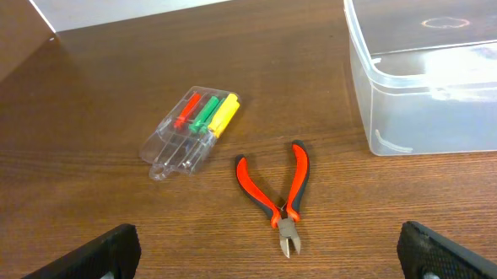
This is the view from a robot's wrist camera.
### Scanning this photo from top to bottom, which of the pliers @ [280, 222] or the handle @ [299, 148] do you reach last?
The pliers

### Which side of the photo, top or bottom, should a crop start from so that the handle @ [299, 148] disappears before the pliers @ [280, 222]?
Top

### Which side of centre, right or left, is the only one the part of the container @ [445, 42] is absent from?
Left

